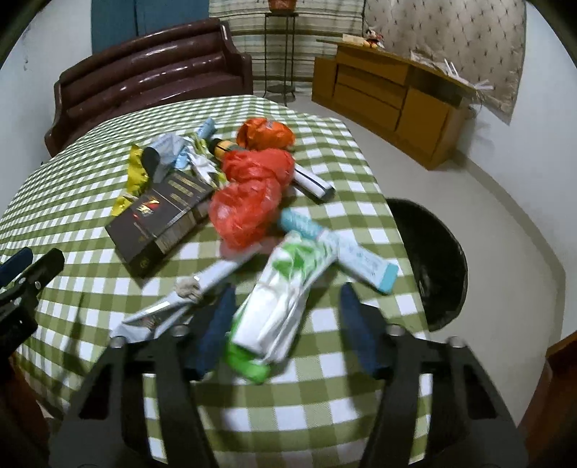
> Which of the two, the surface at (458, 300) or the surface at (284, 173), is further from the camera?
the surface at (458, 300)
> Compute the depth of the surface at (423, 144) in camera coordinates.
1.17 m
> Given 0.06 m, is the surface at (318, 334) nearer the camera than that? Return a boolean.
false
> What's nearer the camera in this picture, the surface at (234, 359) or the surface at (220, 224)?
the surface at (234, 359)
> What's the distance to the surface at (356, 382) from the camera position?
0.10 m
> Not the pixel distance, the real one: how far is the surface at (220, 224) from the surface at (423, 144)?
1.50 m
